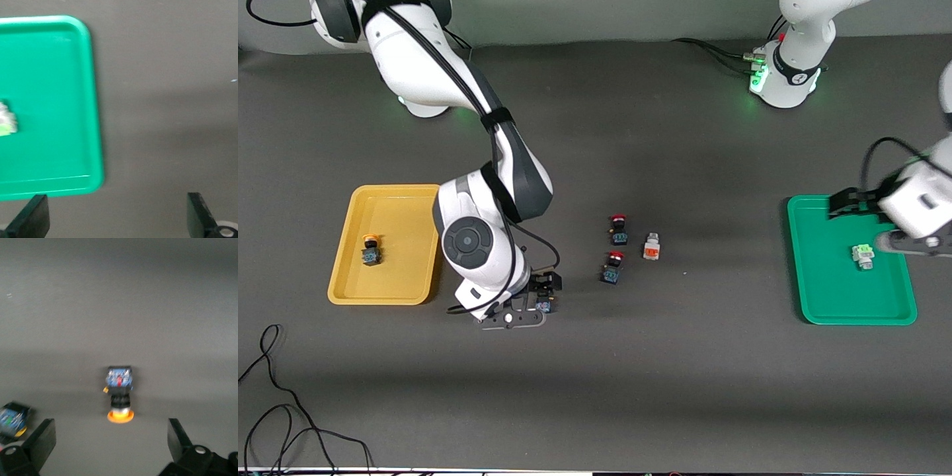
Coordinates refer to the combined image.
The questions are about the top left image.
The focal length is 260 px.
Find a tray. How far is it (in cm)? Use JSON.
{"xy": [47, 79], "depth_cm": 47.0}
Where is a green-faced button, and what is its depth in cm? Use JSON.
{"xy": [1, 118], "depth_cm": 45.4}
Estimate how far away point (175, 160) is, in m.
0.536
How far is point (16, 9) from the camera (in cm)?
43.5
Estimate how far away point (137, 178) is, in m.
0.541
